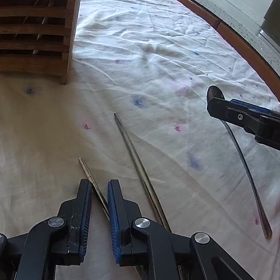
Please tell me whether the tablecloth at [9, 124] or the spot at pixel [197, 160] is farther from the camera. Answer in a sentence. Between the tablecloth at [9, 124] and the spot at pixel [197, 160], the greater distance from the camera belongs to the spot at pixel [197, 160].
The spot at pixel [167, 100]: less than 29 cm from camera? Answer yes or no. Yes.
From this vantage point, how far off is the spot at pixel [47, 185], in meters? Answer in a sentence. Seen from the camera, the spot at pixel [47, 185] lies at a depth of 0.114 m.
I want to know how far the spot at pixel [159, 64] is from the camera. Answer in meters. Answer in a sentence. The estimated depth of the spot at pixel [159, 64] from the camera is 0.227 m.
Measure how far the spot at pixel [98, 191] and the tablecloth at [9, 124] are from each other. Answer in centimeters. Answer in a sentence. A string stretched from the spot at pixel [98, 191] to the tablecloth at [9, 124] would measure 8.4 cm.
